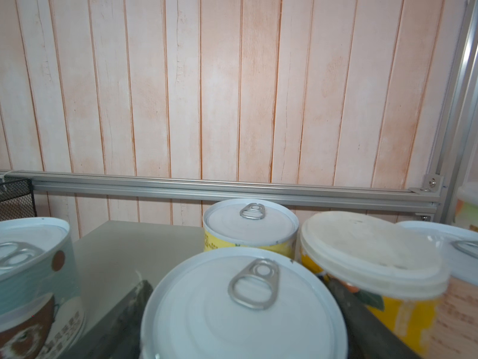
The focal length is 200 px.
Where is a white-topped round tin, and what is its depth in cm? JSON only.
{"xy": [202, 326], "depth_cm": 6.9}
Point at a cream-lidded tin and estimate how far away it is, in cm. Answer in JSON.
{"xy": [369, 249], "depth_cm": 9.8}
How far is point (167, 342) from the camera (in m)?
0.063
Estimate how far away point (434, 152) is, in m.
0.339
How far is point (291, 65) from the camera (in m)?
0.351
